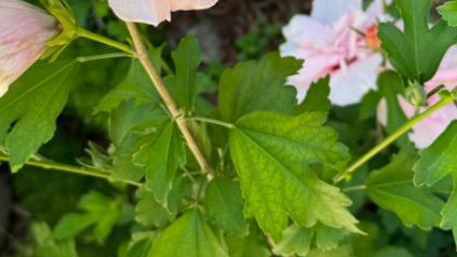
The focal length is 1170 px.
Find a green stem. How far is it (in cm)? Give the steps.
Pixel: (166, 97)
Opposite edges: (127, 21), (209, 176)
Apparent span = √((209 − 127)² + (176 − 21)²) = 175 px
Actual span ≈ 6.5 cm
Depth = focal length × actual span ÷ apparent span = 1170 × 6.5 ÷ 175 = 43.5 cm
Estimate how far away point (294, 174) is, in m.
0.44
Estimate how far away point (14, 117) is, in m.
0.42
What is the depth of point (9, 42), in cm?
37.8
